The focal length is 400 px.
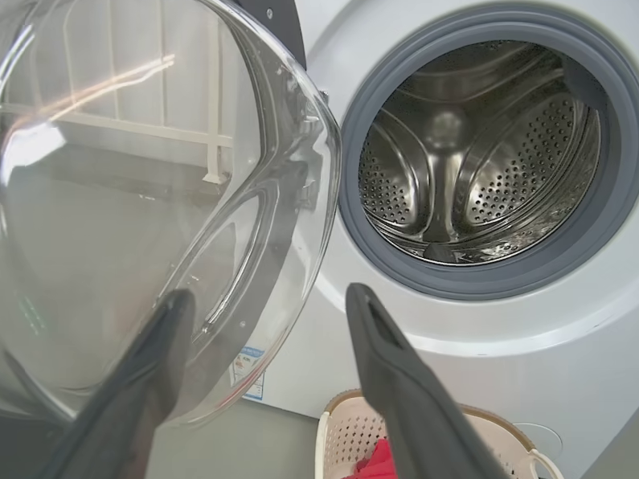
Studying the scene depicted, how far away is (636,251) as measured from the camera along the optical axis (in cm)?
44.8

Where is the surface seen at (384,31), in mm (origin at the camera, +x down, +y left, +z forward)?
(-209, -66, 393)

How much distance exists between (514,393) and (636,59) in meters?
0.404

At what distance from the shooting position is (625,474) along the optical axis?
25.42 inches

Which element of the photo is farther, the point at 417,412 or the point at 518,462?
the point at 518,462

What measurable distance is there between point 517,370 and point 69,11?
57.3 centimetres

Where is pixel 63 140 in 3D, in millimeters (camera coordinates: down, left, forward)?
(-44, 114, 162)

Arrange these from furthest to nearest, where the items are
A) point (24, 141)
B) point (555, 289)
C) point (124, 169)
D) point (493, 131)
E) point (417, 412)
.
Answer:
point (493, 131) → point (555, 289) → point (124, 169) → point (24, 141) → point (417, 412)

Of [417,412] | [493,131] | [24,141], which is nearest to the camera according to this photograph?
[417,412]

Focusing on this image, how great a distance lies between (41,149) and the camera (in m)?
0.154

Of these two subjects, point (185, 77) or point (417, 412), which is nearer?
point (417, 412)

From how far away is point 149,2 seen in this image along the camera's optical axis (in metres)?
0.181

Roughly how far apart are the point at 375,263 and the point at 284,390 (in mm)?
256

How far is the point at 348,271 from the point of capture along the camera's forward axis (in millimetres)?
516

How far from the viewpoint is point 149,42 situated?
189mm

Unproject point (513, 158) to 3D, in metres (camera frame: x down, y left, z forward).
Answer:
(-0.144, -0.343, 0.723)

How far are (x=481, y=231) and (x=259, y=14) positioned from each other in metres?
0.632

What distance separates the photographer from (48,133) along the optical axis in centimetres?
15.5

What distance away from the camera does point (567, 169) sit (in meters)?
0.702

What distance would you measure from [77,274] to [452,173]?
0.694 metres

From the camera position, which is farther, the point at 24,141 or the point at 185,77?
the point at 185,77

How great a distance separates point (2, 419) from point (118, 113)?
0.550 ft

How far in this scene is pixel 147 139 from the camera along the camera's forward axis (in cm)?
20.5
